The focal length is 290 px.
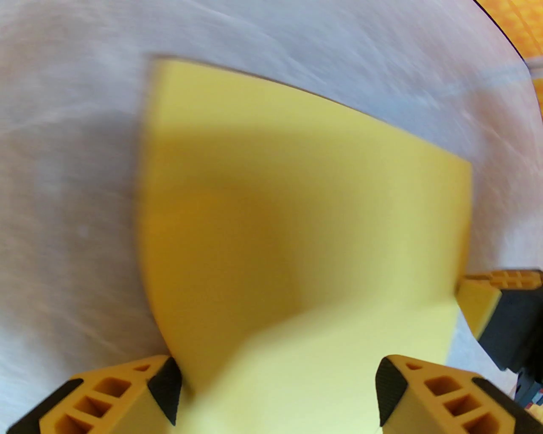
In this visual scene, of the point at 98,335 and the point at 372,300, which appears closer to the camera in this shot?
the point at 98,335

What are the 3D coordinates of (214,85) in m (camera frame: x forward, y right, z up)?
(0.093, -0.020, 0.052)

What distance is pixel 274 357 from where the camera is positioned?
10.9 cm

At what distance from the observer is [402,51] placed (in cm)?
13.1

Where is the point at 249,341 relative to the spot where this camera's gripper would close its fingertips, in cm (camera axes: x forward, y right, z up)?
(1.3, -0.3, 0.2)

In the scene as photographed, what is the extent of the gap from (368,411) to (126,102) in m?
0.197

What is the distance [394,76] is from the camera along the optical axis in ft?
0.419

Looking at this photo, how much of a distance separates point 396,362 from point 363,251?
0.055 meters

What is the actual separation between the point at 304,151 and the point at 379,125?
47 millimetres

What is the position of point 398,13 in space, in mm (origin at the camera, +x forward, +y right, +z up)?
(131, 86, 143)

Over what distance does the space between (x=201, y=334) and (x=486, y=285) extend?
16.4 centimetres

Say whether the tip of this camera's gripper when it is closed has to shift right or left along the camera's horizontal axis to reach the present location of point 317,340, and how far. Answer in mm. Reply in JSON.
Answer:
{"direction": "right", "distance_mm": 26}

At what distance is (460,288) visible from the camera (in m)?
0.158

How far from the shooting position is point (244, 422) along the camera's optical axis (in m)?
0.106

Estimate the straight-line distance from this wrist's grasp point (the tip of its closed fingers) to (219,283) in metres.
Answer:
0.030

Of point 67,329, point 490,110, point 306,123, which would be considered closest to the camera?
point 67,329

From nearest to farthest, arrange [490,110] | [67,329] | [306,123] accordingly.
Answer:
[67,329], [306,123], [490,110]

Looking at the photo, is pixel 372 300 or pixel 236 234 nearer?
pixel 236 234

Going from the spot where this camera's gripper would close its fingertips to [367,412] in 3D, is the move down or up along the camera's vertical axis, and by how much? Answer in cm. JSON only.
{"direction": "down", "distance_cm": 6.6}

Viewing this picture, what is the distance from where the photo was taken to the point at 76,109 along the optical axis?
74 mm

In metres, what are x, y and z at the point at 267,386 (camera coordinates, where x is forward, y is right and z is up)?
(0.109, -0.001, -0.068)

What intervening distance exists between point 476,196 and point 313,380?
0.556 ft

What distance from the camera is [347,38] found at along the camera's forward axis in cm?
11.5

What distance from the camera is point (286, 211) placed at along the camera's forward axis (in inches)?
4.21

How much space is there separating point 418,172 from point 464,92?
10.7 centimetres

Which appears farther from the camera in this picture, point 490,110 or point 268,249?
point 490,110

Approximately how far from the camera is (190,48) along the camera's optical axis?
8.8 centimetres
